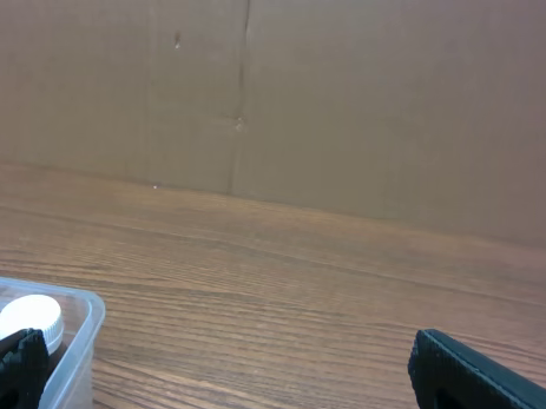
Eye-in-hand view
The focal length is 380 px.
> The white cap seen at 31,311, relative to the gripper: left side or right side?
left
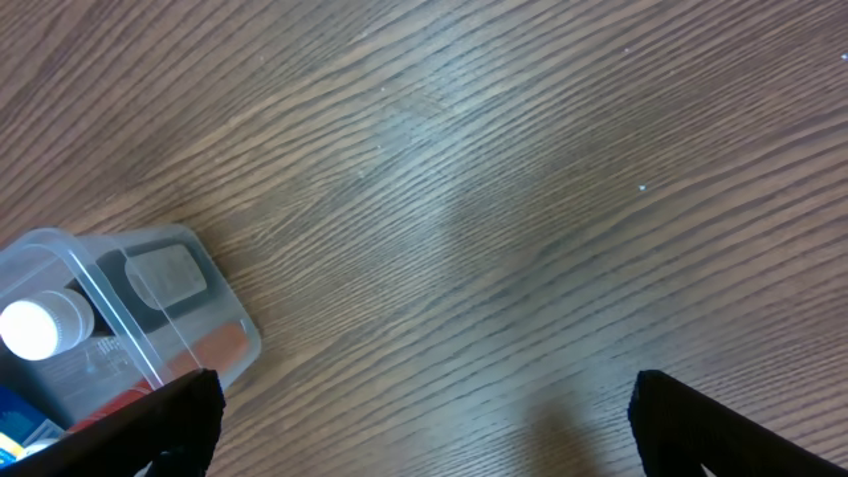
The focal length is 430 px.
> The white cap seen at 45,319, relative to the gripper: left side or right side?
left
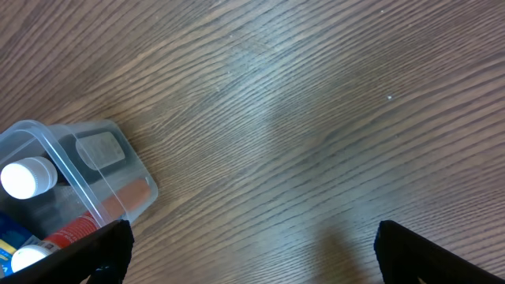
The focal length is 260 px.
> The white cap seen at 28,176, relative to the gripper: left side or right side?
left
